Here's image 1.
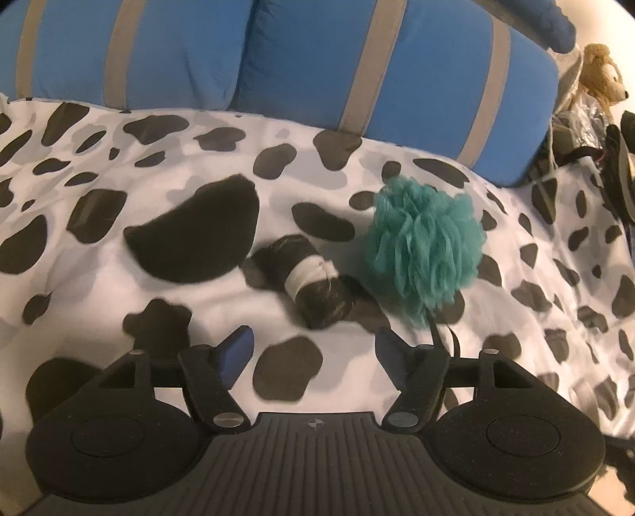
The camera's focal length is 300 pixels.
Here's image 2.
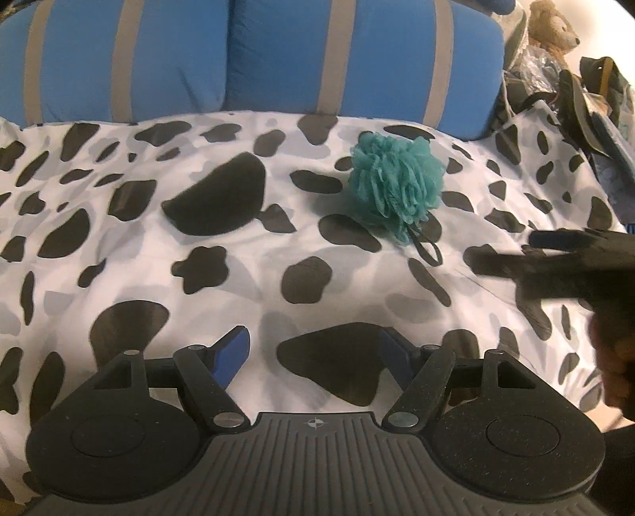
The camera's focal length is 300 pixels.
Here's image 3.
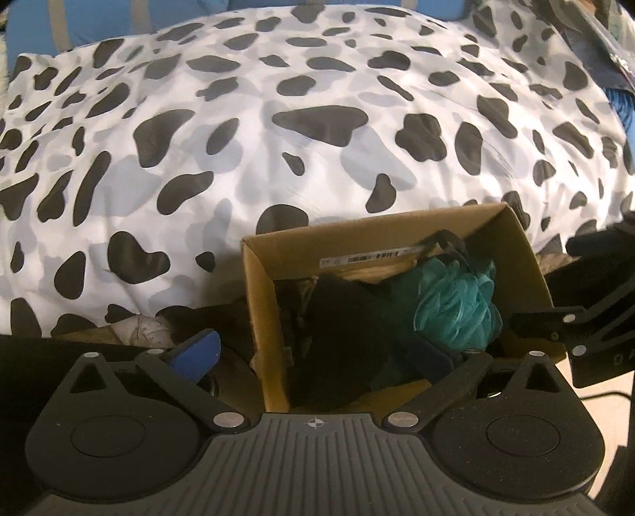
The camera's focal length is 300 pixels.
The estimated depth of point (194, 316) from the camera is three hundred thirty-eight millimetres.
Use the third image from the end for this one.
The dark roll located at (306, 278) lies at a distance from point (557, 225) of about five hundred twenty-nine millimetres.
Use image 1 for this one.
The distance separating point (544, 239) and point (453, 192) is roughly two hundred forty millimetres.
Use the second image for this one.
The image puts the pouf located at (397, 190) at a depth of two hundred ninety-five millimetres.
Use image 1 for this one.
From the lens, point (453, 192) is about four hundred two millimetres away.
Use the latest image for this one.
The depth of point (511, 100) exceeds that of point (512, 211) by one hundred seven millimetres.
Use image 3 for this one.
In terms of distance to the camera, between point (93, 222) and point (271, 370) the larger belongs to point (93, 222).
